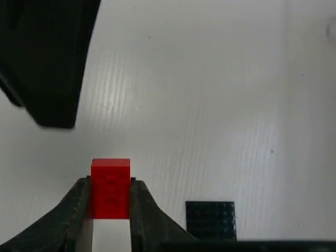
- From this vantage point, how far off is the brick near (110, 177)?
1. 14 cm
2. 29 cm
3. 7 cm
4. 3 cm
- 1. 14 cm
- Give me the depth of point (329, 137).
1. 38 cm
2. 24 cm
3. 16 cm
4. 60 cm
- 1. 38 cm
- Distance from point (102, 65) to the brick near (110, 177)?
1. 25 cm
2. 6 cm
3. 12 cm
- 1. 25 cm
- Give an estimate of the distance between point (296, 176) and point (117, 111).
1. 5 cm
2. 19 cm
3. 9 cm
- 2. 19 cm
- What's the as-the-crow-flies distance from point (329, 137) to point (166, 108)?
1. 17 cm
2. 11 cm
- 1. 17 cm
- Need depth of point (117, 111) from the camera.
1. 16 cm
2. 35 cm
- 2. 35 cm
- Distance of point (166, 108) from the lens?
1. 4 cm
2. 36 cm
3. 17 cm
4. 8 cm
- 2. 36 cm
